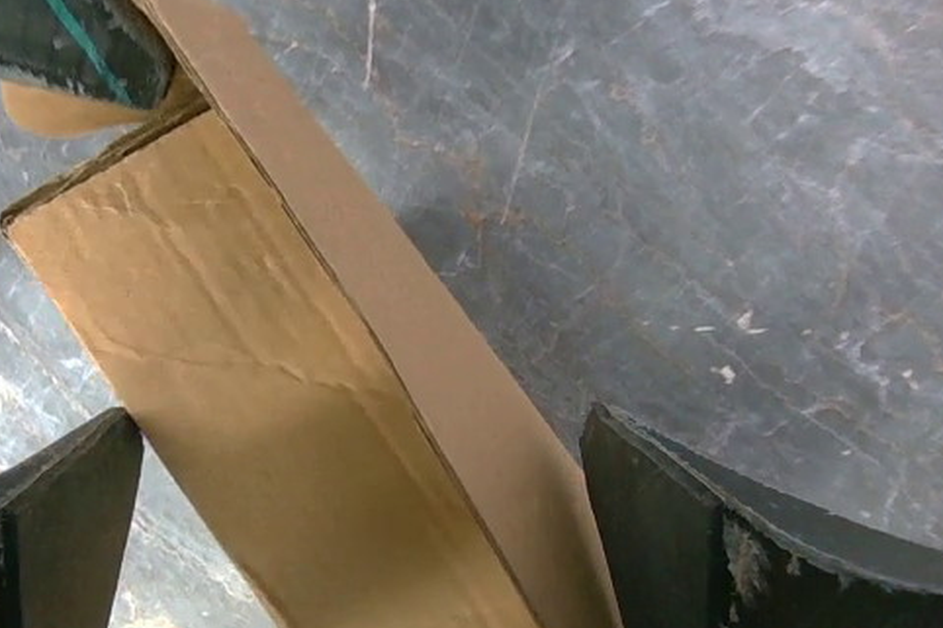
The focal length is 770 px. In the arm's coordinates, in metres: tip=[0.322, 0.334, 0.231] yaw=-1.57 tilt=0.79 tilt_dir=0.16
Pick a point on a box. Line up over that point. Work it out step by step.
Box: pixel (310, 382)
Spot straight below the gripper: (362, 423)
Error right in the picture ≈ -0.009 m
Error up in the picture ≈ 0.010 m
Picture right, in the arm's axes = (cos(yaw), sin(yaw)) = (cos(-1.57), sin(-1.57)) = (0.001, -1.000)
Picture up, in the arm's axes = (-sin(yaw), cos(yaw)) = (1.000, 0.001)
Move = error right × picture right + error up × picture up = -0.009 × (0.001, -1.000) + 0.010 × (1.000, 0.001) = (0.010, 0.009) m
Target = tip + move = (0.322, 0.334) + (0.010, 0.009) = (0.332, 0.343) m
Distance to move = √(0.010² + 0.009²) = 0.013 m
Already lined up (within 0.02 m)? 0.013 < 0.02, so yes
